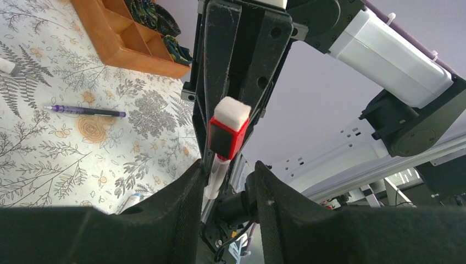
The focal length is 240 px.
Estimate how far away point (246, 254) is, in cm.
53.0
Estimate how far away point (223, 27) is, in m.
0.153
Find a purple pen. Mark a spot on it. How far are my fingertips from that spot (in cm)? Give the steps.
Where the fingertips would meet: pixel (230, 164), depth ~ 14.9 cm
Purple pen: pixel (59, 108), depth ~ 29.6 cm
Forward = object depth - fingertip depth = 29.6 - 14.9 = 14.7 cm
Right of the fingertips ~ -22.0 cm
Down from the fingertips ~ -5.2 cm
Distance = sqrt(forward**2 + right**2 + down**2) = sqrt(14.7**2 + (-22.0)**2 + (-5.2)**2) = 27.0 cm
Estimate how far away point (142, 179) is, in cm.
37.1
